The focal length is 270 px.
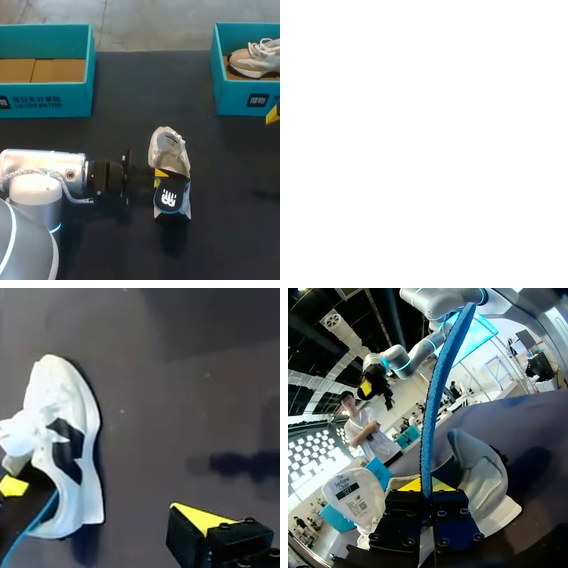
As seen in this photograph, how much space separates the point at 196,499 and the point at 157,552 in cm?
10.0

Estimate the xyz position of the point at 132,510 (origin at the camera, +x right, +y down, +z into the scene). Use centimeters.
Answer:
(-0.7, 12.2, 37.8)

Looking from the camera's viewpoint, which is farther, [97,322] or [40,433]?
[97,322]

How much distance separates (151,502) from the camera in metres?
0.36

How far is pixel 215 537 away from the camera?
85mm

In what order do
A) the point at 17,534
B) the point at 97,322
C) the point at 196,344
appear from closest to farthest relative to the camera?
the point at 17,534 < the point at 196,344 < the point at 97,322

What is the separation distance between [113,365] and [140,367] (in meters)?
0.05

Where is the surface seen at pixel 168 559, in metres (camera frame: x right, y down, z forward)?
(0.051, 0.188, 0.348)

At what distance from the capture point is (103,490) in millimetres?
402

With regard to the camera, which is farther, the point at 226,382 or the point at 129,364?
the point at 129,364

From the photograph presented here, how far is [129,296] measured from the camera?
0.38 meters

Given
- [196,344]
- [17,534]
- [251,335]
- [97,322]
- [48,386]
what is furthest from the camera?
[97,322]

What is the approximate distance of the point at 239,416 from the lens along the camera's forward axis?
31.1 cm

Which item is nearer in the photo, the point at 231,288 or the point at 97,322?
the point at 231,288

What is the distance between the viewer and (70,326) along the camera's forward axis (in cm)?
43.3

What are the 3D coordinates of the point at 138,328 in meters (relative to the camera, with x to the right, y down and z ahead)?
(0.003, -0.145, 0.372)

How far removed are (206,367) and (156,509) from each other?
7.92 inches

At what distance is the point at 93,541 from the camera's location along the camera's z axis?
41.1 centimetres

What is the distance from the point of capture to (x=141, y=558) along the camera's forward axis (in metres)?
0.37

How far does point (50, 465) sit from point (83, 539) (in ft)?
0.56

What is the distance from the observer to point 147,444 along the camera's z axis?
36.9cm

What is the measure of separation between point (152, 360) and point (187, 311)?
3.40 inches

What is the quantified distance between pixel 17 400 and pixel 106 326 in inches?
9.93
